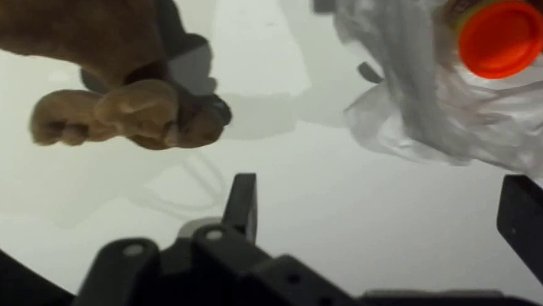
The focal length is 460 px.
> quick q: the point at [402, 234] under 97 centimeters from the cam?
Yes.
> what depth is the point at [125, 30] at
It's about 27.0 centimeters away.
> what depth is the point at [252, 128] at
Maybe 38.7 centimeters.
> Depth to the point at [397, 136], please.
26.3 centimeters, roughly.
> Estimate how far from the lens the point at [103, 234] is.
It's about 48.2 centimeters away.
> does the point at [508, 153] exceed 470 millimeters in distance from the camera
No.
